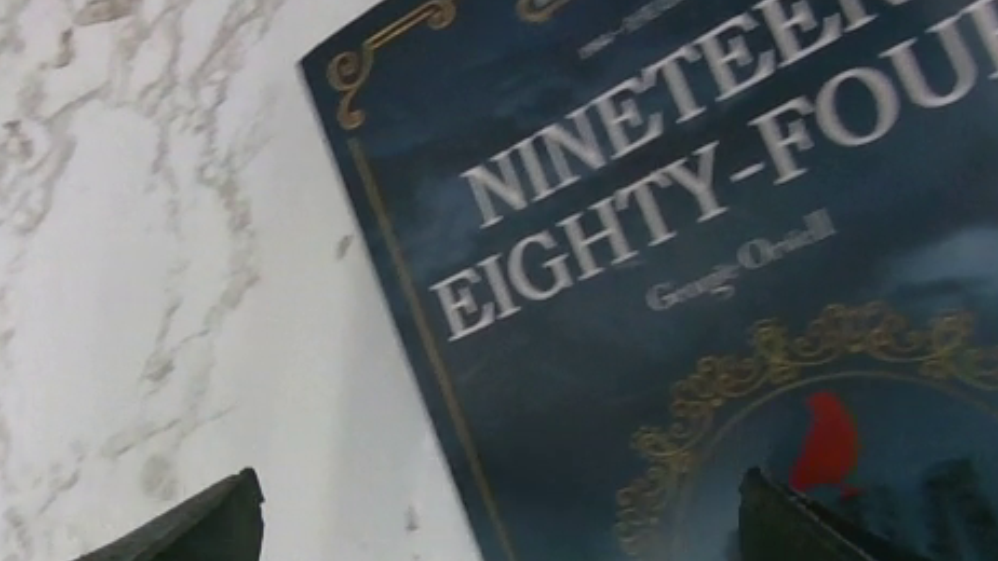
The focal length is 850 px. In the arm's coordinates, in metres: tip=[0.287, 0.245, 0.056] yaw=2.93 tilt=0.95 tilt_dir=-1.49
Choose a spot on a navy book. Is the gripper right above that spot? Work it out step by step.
Navy book: at (793, 173)
Spot straight below the gripper: (551, 485)
Gap right in the picture ≈ 0.050 m
Gap up in the picture ≈ 0.059 m
Picture right, in the arm's axes = (cos(yaw), sin(yaw)) = (cos(2.93), sin(2.93)) = (-0.978, 0.210)
Picture up, in the arm's axes = (-sin(yaw), cos(yaw)) = (-0.210, -0.978)
Move = gap right × picture right + gap up × picture up = 0.050 × (-0.978, 0.210) + 0.059 × (-0.210, -0.978) = (-0.061, -0.047) m
Target = tip + move = (0.287, 0.245) + (-0.061, -0.047) = (0.226, 0.198) m
Length of the move = √((-0.061)² + (-0.047)²) = 0.077 m
Lined up (within 0.02 m)? 0.077 ≥ 0.02, so no
